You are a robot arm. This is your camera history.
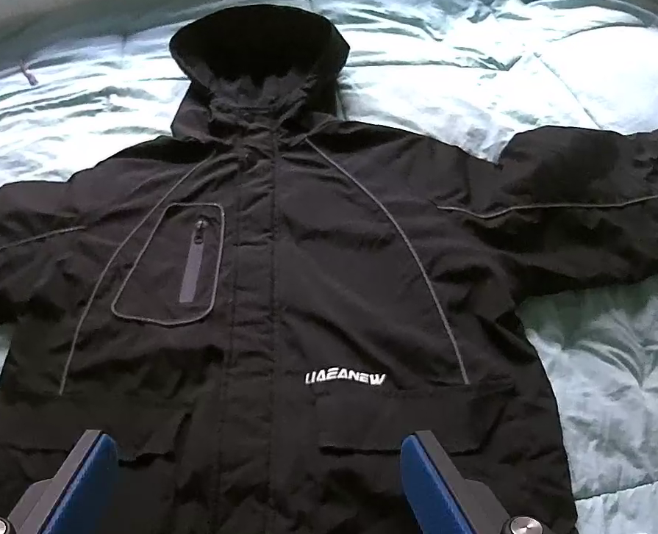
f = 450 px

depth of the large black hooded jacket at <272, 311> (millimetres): 429
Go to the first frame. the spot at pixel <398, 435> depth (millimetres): 347
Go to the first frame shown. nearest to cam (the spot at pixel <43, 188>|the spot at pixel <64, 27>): spot at pixel <43, 188>
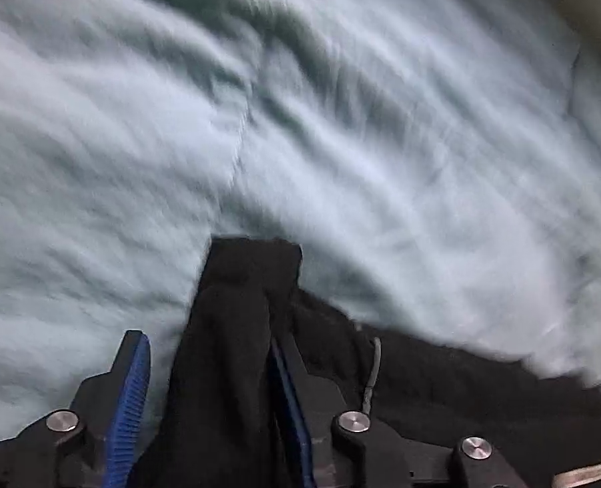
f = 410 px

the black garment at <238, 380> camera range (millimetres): 114
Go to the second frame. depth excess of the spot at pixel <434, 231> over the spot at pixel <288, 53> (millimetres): 45
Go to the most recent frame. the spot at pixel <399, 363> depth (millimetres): 181
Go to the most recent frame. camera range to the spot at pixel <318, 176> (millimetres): 177
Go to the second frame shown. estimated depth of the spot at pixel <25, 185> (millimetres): 104
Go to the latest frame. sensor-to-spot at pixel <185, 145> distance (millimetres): 140
